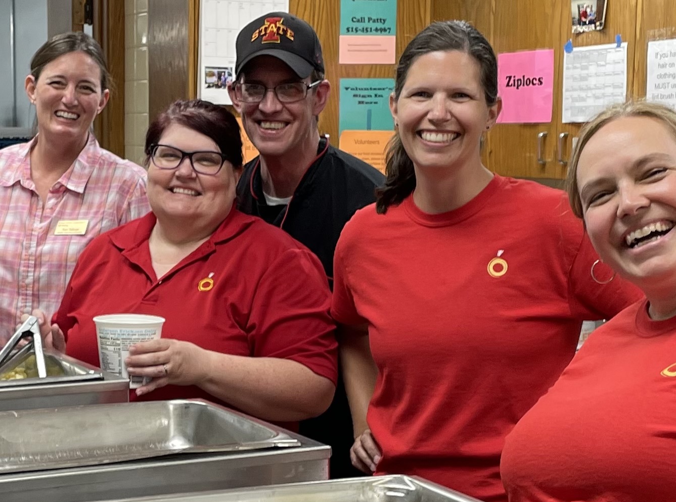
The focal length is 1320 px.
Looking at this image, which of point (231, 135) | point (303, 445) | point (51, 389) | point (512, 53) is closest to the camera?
point (303, 445)

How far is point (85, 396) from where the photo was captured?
2.06 meters

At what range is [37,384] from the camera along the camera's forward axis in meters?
2.03

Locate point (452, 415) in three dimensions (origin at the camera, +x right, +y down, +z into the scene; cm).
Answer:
(18, 26, 208)

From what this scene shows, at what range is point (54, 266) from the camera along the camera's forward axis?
291 cm

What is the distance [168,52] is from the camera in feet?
15.7

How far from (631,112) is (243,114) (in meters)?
1.30

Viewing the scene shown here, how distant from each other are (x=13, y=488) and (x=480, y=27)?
11.4 ft

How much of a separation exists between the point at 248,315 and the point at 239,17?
254 centimetres

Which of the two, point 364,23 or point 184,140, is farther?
point 364,23

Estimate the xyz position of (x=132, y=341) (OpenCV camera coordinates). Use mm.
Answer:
(-324, 143, 2059)

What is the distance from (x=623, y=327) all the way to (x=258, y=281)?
2.82 ft

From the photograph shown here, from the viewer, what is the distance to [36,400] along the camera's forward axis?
2012mm

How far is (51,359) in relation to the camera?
2.26 m

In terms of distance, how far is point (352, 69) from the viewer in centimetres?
487

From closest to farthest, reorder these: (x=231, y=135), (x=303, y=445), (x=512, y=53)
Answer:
1. (x=303, y=445)
2. (x=231, y=135)
3. (x=512, y=53)

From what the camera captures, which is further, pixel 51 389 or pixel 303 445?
pixel 51 389

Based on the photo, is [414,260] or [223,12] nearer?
[414,260]

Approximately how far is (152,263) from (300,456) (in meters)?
0.86

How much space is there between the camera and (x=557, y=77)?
436 centimetres

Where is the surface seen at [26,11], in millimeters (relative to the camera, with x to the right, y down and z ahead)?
(-2255, -1731, 9536)

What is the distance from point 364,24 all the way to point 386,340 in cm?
290

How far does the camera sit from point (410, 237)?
2.19 m
